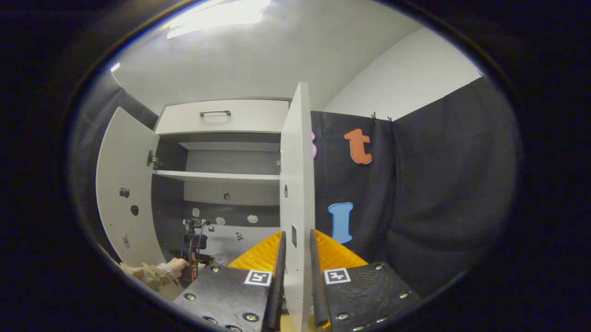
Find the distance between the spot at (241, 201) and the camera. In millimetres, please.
629 millimetres

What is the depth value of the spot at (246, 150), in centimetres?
65.1 centimetres

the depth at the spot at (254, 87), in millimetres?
1569 millimetres

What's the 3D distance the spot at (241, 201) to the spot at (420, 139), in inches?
46.1 inches

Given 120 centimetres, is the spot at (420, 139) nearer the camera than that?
yep

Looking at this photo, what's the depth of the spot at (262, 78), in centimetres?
140.1 centimetres

